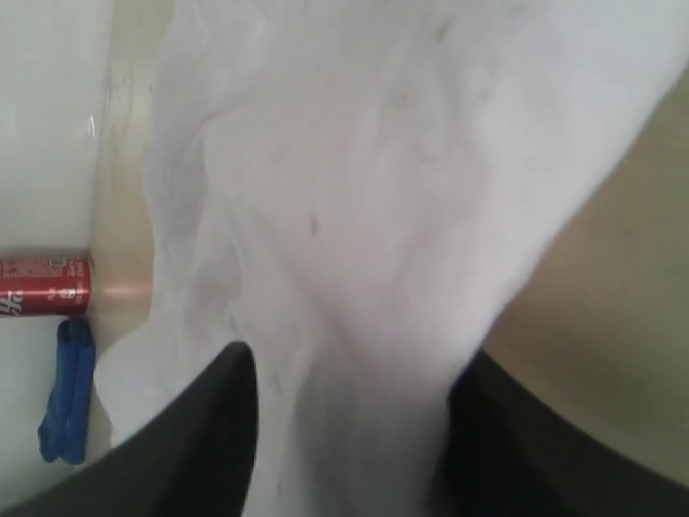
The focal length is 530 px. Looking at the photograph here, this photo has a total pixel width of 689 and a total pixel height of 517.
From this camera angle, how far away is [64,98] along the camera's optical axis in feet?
1.911

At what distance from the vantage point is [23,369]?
2.165 feet

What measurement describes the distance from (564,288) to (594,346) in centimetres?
1.6

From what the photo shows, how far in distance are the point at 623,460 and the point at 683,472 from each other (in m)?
0.057

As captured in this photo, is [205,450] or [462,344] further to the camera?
[462,344]

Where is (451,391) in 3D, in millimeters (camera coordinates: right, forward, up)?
(22, 105, -31)

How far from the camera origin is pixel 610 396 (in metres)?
0.122

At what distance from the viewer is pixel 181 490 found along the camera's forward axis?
0.234 feet

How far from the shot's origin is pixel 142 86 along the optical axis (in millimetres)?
479

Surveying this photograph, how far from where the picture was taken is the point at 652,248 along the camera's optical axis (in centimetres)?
12.1

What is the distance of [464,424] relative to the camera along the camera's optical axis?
0.327 feet

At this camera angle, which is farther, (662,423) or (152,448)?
(662,423)

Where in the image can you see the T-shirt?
(366, 214)

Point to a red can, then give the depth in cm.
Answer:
(43, 285), 58.4 cm

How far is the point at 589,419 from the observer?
0.126 m

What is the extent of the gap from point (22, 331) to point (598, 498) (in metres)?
0.722

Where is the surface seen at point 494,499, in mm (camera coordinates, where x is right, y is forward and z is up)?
(24, 85, -42)

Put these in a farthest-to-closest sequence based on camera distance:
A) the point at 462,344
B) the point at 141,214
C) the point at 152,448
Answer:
the point at 141,214, the point at 462,344, the point at 152,448

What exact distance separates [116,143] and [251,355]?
498 millimetres
